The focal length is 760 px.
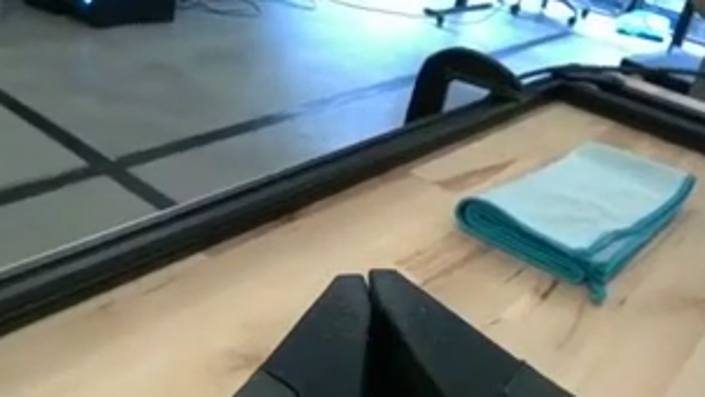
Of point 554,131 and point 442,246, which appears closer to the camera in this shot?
point 442,246

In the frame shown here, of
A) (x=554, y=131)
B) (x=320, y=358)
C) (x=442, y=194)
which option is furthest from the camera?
(x=554, y=131)

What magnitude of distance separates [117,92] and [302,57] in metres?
1.013

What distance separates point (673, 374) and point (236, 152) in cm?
211.8

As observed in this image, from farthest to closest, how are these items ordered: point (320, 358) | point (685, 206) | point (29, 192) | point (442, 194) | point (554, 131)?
point (29, 192)
point (554, 131)
point (685, 206)
point (442, 194)
point (320, 358)

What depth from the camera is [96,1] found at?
10.556ft

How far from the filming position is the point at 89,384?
30.8 centimetres

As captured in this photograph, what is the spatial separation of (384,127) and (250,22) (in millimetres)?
1249

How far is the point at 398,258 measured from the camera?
450mm

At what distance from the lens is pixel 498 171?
0.595m

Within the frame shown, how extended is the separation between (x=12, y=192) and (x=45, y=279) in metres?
1.779

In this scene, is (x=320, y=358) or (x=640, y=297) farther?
(x=640, y=297)

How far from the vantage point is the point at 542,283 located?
460 millimetres

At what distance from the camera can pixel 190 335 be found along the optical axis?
349mm

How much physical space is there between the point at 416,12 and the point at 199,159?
2.614m

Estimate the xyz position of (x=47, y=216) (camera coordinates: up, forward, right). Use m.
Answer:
(-0.045, 1.892, -0.786)

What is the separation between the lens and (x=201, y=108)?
8.848 ft

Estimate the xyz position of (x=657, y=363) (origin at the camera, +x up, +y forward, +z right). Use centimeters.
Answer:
(-8.6, 41.1, 15.8)

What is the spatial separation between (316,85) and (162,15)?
91.7 centimetres

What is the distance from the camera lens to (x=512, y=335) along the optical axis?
1.334ft

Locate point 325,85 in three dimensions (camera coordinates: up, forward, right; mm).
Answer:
(477, 3179, -119)

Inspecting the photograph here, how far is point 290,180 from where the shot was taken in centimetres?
48.5

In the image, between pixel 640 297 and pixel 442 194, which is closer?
pixel 640 297
